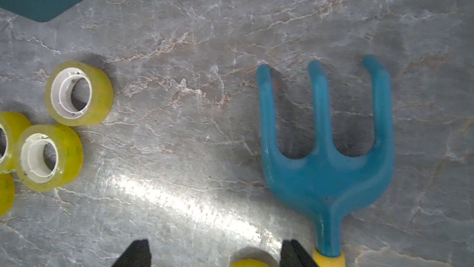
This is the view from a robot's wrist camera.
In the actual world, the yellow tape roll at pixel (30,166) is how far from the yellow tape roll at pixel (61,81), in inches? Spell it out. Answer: Three inches
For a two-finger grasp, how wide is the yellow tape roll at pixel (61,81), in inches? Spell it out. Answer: Two inches
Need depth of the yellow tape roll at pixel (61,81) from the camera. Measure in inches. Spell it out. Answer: Seven inches
